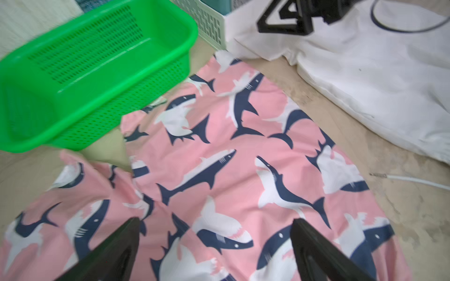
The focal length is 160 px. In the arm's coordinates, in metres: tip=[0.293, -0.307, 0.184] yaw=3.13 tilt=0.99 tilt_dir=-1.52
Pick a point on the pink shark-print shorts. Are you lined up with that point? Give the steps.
Pink shark-print shorts: pixel (238, 167)
Going straight down, the gripper lands at: (230, 230)
Error right in the picture ~ 0.017 m
Error up in the picture ~ 0.090 m
Picture right, in the arm's axes = (cos(yaw), sin(yaw)) = (cos(3.13), sin(3.13)) = (-1.000, 0.012)
Picture up, in the arm's axes = (-sin(yaw), cos(yaw)) = (-0.012, -1.000)
Move = error right * picture right + error up * picture up = 0.017 * (-1.000, 0.012) + 0.090 * (-0.012, -1.000) = (-0.018, -0.090) m
New position = tip + move = (0.293, -0.307) + (-0.018, -0.090) = (0.275, -0.397) m
Distance to move = sqrt((-0.018)**2 + (-0.090)**2) = 0.092 m
Lined up (within 0.02 m)? 0.092 >= 0.02, so no
